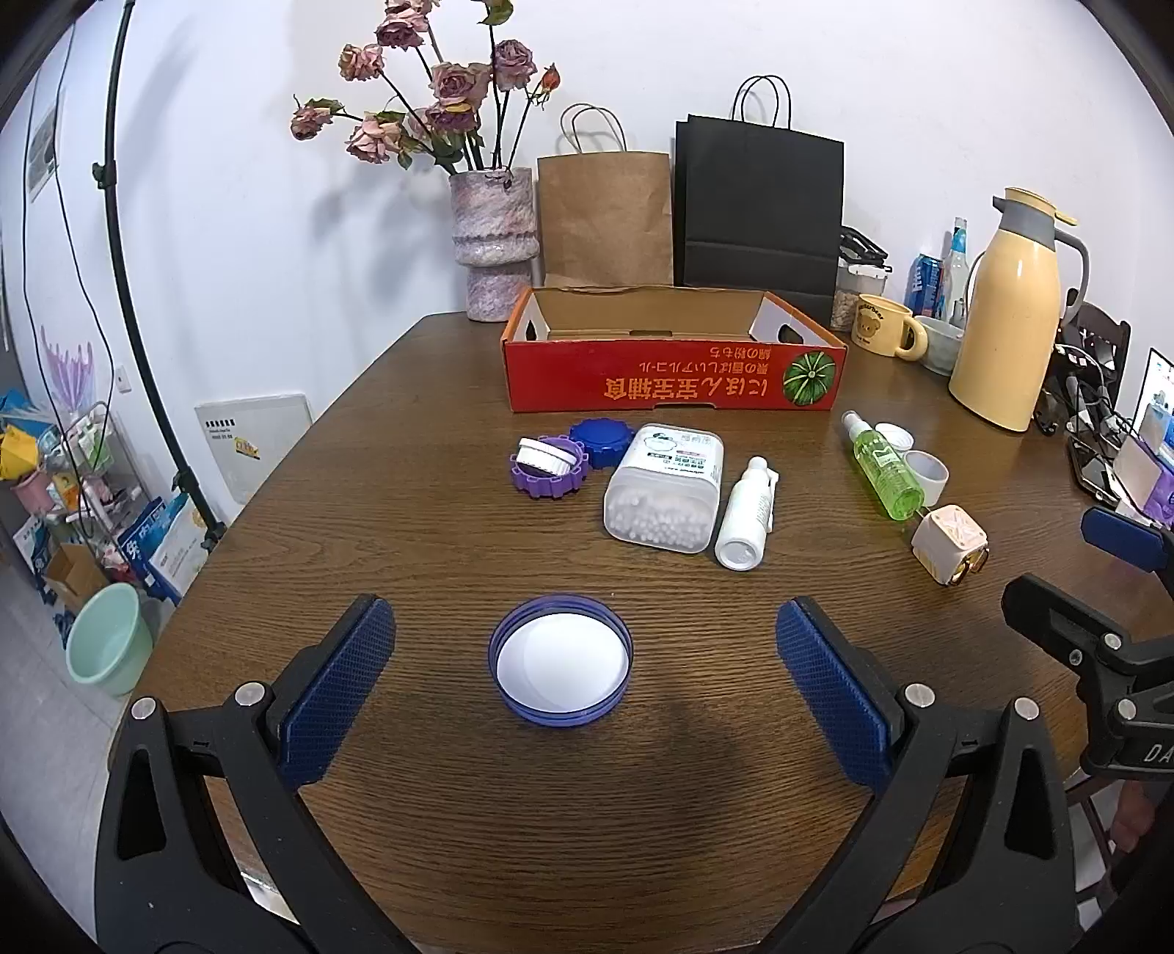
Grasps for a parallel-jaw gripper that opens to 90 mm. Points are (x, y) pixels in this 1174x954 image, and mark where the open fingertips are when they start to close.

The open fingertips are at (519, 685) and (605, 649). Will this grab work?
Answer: No

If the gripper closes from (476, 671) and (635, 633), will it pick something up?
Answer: Yes

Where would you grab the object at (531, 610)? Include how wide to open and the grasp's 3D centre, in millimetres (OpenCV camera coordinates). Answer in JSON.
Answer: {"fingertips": [[515, 603], [616, 726]], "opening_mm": 86, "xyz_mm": [-11, 92, 200]}

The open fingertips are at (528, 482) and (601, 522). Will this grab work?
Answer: No

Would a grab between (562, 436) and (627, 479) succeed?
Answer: No

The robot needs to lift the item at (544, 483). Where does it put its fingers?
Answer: [[497, 476], [600, 469]]

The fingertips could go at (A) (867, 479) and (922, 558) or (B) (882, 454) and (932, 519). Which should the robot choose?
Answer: B

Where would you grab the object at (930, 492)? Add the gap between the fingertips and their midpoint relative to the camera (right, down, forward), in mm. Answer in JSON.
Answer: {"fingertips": [[865, 486], [947, 487]], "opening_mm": 90, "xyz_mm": [259, 17, 291]}

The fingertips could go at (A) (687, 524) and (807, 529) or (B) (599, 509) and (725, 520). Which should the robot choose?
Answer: B

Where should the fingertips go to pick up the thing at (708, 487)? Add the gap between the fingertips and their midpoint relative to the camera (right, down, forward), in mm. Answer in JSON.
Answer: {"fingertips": [[601, 490], [732, 502]], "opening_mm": 85, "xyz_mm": [53, 20, 284]}

